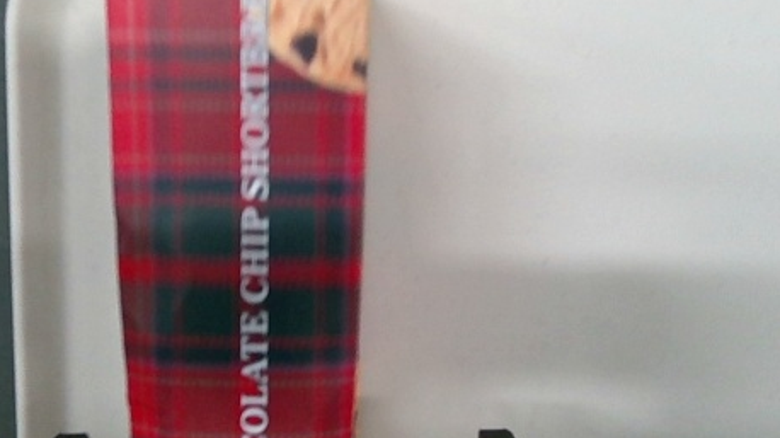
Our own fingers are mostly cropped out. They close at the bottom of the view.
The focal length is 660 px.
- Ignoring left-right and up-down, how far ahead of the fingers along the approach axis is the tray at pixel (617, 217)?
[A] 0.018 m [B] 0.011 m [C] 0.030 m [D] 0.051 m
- C
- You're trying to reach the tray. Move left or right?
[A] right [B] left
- A
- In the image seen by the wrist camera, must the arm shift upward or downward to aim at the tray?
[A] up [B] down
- A
